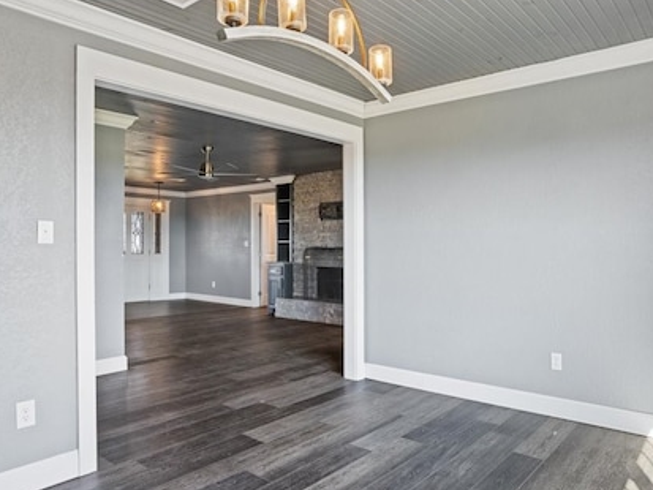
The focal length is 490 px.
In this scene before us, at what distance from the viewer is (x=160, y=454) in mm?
2982

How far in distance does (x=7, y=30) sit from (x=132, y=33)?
642 millimetres

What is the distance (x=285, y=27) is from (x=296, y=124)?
226 cm

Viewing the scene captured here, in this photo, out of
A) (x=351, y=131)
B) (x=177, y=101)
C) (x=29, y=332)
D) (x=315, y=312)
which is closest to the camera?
(x=29, y=332)

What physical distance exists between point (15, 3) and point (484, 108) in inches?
124

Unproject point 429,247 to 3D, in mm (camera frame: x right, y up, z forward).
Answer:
(906, -25, 4234)

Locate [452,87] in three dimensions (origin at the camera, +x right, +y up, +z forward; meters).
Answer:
(1.05, 1.30, 4.05)

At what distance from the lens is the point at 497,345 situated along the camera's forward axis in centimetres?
380

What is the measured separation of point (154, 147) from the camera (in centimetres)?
655

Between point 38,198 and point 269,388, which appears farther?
point 269,388

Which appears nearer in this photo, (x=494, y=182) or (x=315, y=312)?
(x=494, y=182)

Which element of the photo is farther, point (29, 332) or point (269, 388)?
point (269, 388)

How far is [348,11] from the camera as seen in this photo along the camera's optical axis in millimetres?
1854

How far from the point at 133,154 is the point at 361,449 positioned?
5.63m

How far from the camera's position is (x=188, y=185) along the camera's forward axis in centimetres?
1061

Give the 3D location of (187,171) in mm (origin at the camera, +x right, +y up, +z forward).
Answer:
(-2384, 1255, 8558)

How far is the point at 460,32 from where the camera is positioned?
308 centimetres

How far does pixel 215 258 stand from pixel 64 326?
8423mm

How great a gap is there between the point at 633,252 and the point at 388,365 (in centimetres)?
226

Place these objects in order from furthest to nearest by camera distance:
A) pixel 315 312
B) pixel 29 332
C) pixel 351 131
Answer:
pixel 315 312 → pixel 351 131 → pixel 29 332

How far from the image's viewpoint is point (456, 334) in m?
4.04

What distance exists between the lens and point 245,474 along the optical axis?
8.80 ft

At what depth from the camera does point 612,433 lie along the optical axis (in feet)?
10.4
